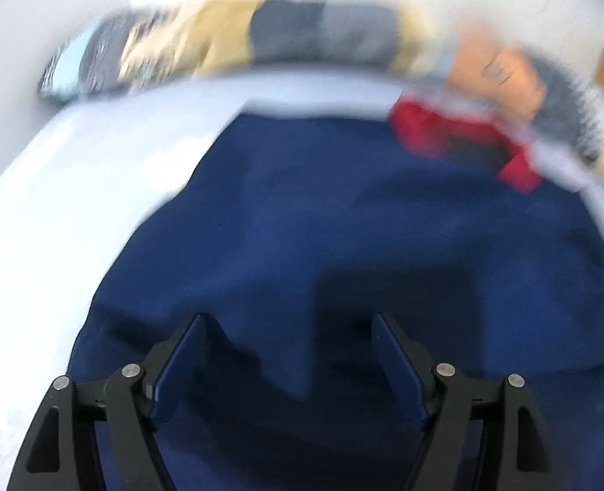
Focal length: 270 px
(1) Does the patchwork bolster located at column 257, row 41 appear deeper in the image than the spot at column 129, row 383? Yes or no?
Solution: Yes.
(2) Distance of the spot at column 350, row 296 from the lens? Reply in plain English.
Solution: The spot at column 350, row 296 has a depth from the camera of 14.1cm.
(3) Checking: how far is the spot at column 421, row 293 from my camera right now? Reply in plain English.
Solution: From the lens, the spot at column 421, row 293 is about 14.2cm away.
(4) Give me the depth of the spot at column 338, row 167. Reply in plain English.
Solution: The depth of the spot at column 338, row 167 is 19.9cm.
(5) If I'm looking through this camera, how far away is the spot at column 200, row 241? Reply in plain English.
Solution: Seen from the camera, the spot at column 200, row 241 lies at a depth of 16.0cm.
(6) What is the distance between the camera and the spot at column 190, row 233? Reply in plain English.
Solution: From the look of it, the spot at column 190, row 233 is 16.3cm from the camera.
(7) Tell me the distance from the viewpoint to the spot at column 159, row 335. Reply in plain English.
Solution: The distance from the camera to the spot at column 159, row 335 is 12.8cm.
(8) Calculate the distance from the patchwork bolster located at column 257, row 41 to the spot at column 200, row 241. Reply in plain English.
Solution: Straight-line distance, the patchwork bolster located at column 257, row 41 to the spot at column 200, row 241: 34.3cm.
